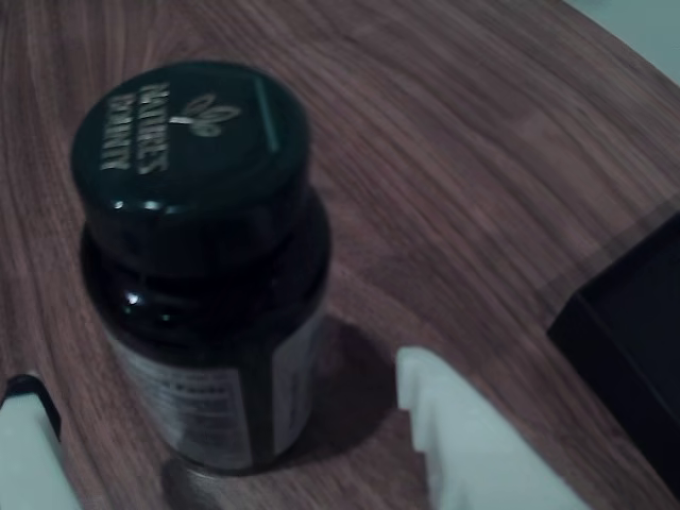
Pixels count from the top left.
depth from camera for the surface at (x=163, y=473)
A. 8.8 cm B. 75.7 cm C. 18.1 cm D. 37.0 cm
-> C
Is it the surface at (x=281, y=321) or the surface at (x=158, y=465) that's farther from the camera?
A. the surface at (x=158, y=465) B. the surface at (x=281, y=321)
-> A
What depth would a depth sensor at the camera report for the surface at (x=336, y=320)?
A. 50.9 cm B. 21.7 cm C. 33.2 cm D. 14.1 cm
-> B
depth from camera for the surface at (x=58, y=82)
A. 29.7 cm B. 14.9 cm
-> A
distance the surface at (x=163, y=473) and the surface at (x=336, y=320)
A. 11.5 cm B. 5.3 cm
-> A
